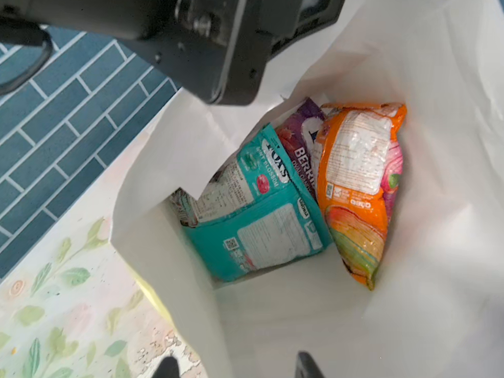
### Which side of the orange packet seen at (360,152) is the midpoint between the teal packet seen at (254,225) and the orange packet seen at (360,152), left or right?
left

### A horizontal line sweeps down the photo from the top edge. Which of the teal packet seen at (254,225) or the orange packet seen at (360,152) does it touch first?
the orange packet

### Would a person facing the camera see the orange packet seen at (360,152) to the left of the teal packet seen at (254,225)?
yes

